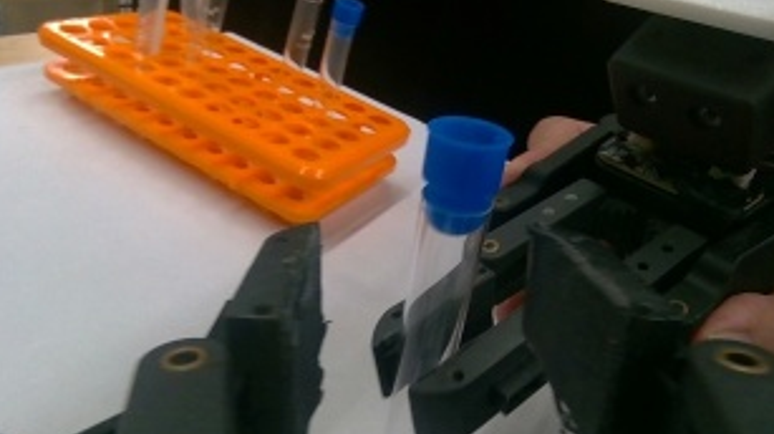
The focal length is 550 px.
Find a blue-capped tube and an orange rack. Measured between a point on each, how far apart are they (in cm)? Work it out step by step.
Blue-capped tube: at (470, 142), depth ≈ 10.9 cm
Orange rack: at (276, 132), depth ≈ 33.2 cm
Offset in the image plane ≈ 9.3 cm
Depth offset = 33.2 − 10.9 = 22.3 cm
Distance = √(offset in the image plane² + depth offset²) = √(9.3² + 22.3²) = 24.2 cm
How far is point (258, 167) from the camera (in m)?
0.34
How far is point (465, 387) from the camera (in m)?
0.12
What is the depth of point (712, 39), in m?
0.14
